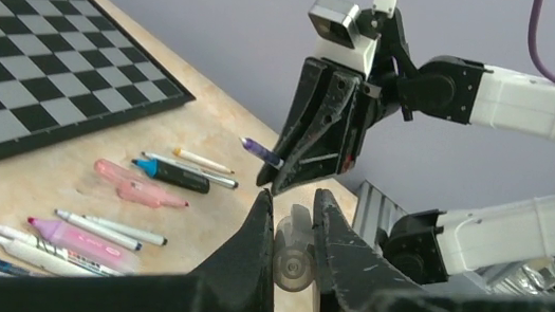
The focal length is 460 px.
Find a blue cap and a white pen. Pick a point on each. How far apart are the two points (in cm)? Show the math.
Blue cap: at (146, 164), depth ≈ 52.6 cm
White pen: at (71, 217), depth ≈ 42.2 cm
Offset in the image plane ≈ 5.6 cm
Depth offset = 52.6 − 42.2 = 10.4 cm
Total distance = √(offset in the image plane² + depth offset²) = √(5.6² + 10.4²) = 11.8 cm
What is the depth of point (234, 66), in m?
0.840
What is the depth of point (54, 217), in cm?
41.9
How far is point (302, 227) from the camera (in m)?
0.122
